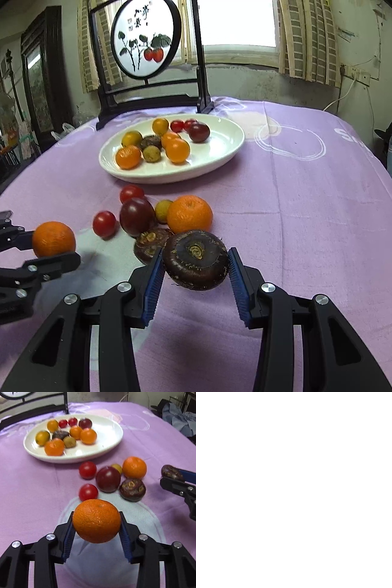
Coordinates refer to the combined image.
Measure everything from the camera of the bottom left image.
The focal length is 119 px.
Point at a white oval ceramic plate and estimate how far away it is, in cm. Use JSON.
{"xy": [109, 435], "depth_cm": 29.7}
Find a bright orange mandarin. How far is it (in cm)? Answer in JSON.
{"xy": [134, 467], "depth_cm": 19.4}
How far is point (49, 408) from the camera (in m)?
0.377
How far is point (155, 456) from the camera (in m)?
0.267
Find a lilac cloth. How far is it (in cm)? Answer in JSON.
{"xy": [1, 482], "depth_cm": 19.8}
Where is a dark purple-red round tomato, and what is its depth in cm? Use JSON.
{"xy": [108, 479], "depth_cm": 17.7}
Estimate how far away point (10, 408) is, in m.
0.302
